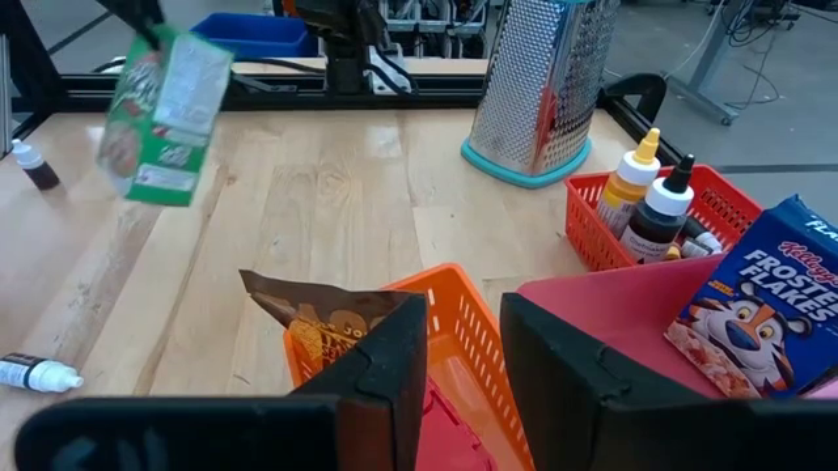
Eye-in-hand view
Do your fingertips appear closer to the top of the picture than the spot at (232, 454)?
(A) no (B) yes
(B)

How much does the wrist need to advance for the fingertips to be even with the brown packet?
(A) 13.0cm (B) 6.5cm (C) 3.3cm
(B)

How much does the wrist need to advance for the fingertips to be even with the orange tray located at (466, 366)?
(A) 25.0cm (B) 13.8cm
(B)

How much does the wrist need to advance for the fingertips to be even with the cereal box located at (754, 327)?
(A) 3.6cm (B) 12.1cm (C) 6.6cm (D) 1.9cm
(B)

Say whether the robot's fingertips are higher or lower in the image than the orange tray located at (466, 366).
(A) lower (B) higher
(B)

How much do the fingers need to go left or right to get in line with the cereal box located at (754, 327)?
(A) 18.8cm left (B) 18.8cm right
(B)

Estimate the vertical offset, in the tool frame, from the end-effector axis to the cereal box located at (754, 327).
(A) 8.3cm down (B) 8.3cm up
(A)

